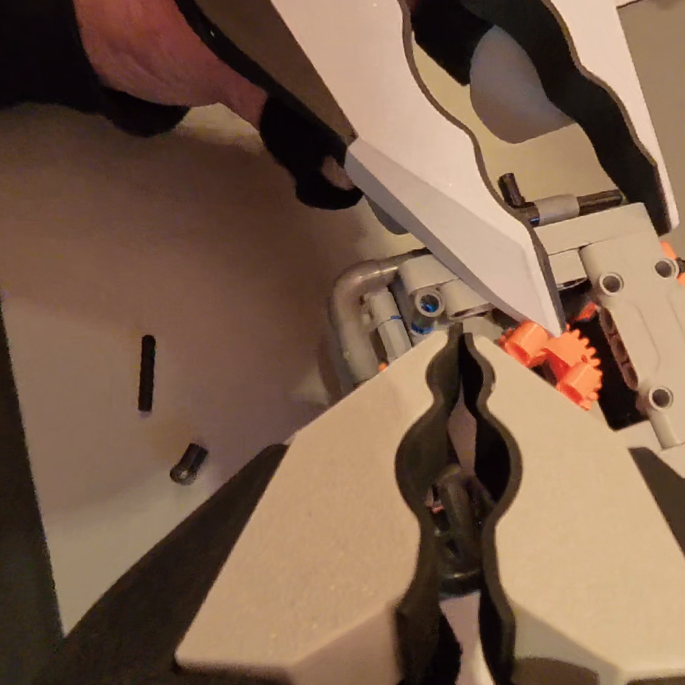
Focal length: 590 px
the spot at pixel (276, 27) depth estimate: 0.134 meters
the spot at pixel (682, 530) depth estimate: 0.070 meters
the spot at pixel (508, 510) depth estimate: 0.078 meters
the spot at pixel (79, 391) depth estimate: 0.262 meters
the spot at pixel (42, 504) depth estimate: 0.248 meters
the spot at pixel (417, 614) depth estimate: 0.069 meters
